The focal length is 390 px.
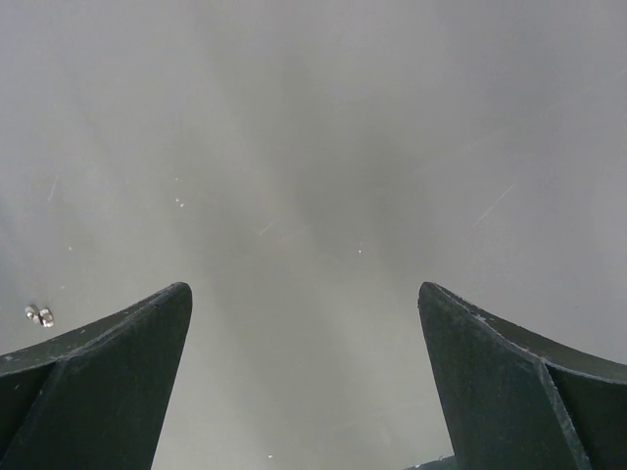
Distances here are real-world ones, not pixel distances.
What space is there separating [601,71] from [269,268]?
0.740 feet

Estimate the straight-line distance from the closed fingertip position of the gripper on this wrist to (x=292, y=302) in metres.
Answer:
0.122

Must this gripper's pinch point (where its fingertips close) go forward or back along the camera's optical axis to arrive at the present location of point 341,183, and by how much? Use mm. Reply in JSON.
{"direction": "forward", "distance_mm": 100}

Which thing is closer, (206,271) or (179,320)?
(179,320)

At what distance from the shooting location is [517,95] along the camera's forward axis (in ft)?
0.710

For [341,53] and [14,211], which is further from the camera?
[14,211]

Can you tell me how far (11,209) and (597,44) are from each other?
0.430 metres

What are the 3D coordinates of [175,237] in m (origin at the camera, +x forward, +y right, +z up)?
(0.284, -0.102, 0.001)

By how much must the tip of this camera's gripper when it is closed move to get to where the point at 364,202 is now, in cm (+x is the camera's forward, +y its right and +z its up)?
(9.7, 3.7, 4.3)

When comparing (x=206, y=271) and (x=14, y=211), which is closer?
(x=206, y=271)

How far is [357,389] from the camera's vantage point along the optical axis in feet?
0.872

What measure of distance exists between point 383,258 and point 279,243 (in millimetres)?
71

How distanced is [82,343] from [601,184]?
0.253m

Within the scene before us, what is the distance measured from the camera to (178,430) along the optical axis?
308 mm

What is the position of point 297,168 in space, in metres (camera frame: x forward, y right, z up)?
(0.254, -0.011, 0.046)

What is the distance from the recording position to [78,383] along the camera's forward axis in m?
0.079

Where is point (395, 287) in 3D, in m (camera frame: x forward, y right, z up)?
(0.249, 0.053, -0.032)

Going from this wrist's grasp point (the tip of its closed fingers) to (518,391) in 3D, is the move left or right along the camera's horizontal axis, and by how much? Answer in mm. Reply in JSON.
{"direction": "right", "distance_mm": 45}

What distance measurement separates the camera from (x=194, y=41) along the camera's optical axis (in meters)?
0.260

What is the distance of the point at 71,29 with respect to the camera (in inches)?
11.10

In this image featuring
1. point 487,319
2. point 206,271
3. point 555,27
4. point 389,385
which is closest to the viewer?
point 487,319

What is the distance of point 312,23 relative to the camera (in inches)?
9.42

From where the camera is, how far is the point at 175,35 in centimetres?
26.2

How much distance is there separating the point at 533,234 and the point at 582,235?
0.026 metres

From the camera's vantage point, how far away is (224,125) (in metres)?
0.263

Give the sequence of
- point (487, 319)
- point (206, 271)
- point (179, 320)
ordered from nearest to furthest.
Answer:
point (487, 319) → point (179, 320) → point (206, 271)

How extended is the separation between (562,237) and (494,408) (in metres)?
0.173
